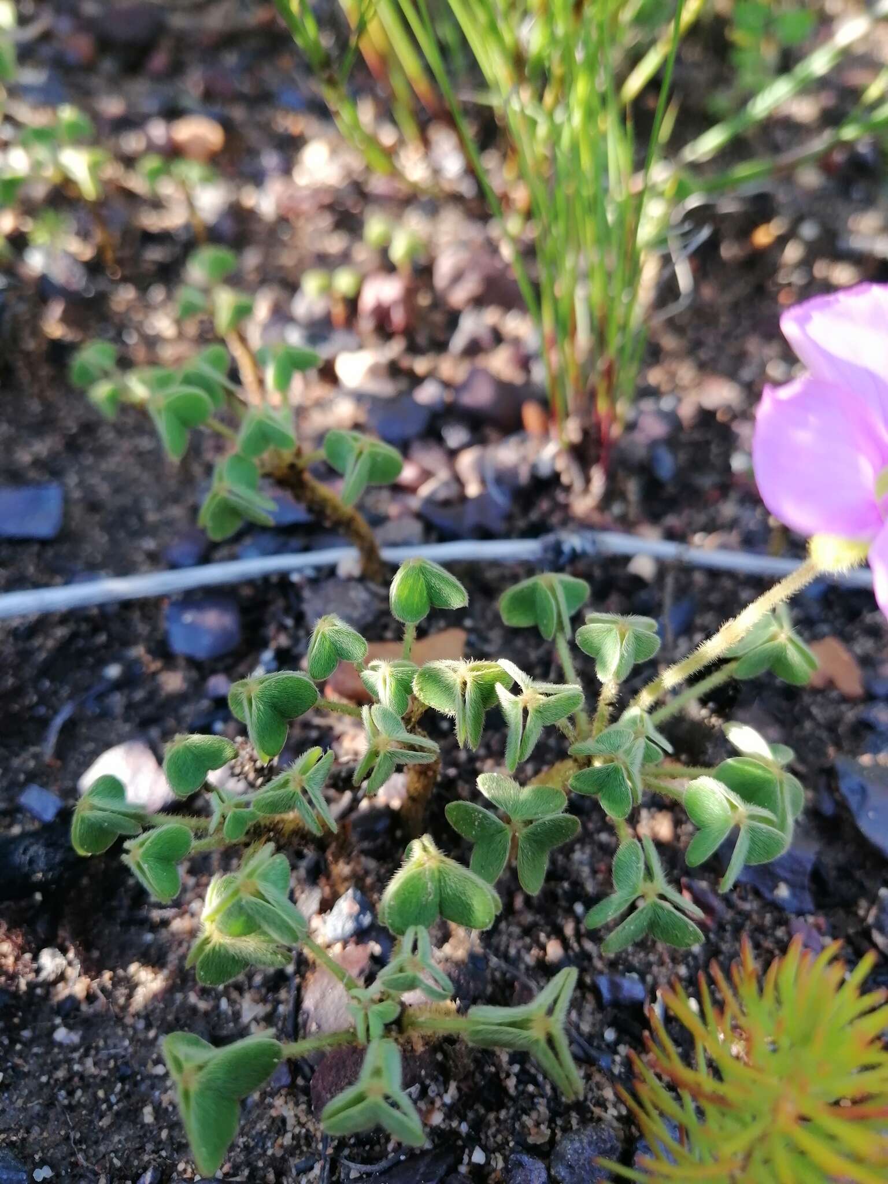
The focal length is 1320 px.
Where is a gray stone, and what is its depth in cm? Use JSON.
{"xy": [132, 774], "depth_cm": 19.5}
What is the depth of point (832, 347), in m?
0.152
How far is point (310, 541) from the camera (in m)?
0.231
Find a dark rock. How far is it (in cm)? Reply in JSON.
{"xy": [784, 875], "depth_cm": 19.3}
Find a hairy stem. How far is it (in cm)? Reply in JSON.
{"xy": [727, 635], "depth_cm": 16.4}
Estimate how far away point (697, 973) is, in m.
0.186
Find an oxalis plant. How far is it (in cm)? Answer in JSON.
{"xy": [239, 414], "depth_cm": 21.4}
